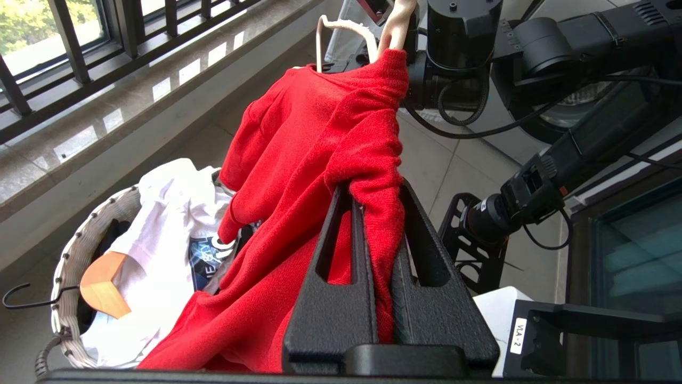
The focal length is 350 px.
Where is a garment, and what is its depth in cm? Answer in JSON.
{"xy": [183, 201], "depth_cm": 65.9}
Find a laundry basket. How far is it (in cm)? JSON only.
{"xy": [121, 207], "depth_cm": 65.4}
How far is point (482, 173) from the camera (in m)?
1.59
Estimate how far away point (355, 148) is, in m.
0.12
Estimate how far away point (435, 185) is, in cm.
144.7
